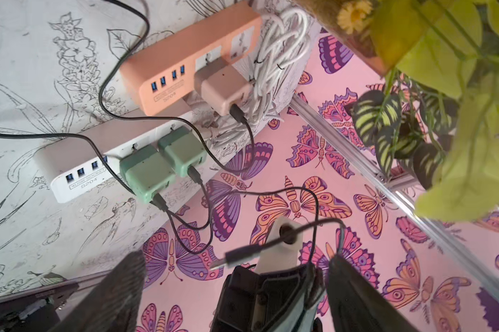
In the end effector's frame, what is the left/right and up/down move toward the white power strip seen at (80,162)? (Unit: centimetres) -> Go 13.8 centimetres left and 3.1 centimetres down.
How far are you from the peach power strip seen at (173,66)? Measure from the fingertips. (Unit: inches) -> approx 6.7 inches
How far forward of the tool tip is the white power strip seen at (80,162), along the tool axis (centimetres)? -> Still 11.5 centimetres.
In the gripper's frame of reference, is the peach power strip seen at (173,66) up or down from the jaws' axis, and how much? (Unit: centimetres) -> The gripper should go 4.0 centimetres up.
